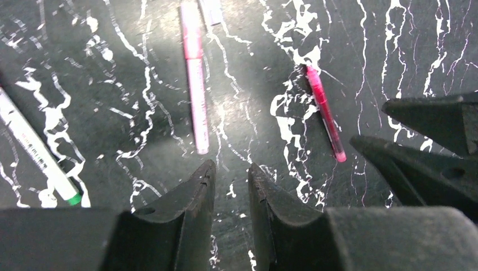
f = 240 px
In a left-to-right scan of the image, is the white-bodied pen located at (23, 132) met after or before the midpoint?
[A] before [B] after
[A] before

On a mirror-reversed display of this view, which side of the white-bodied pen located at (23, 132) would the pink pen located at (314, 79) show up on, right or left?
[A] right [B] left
[B] left

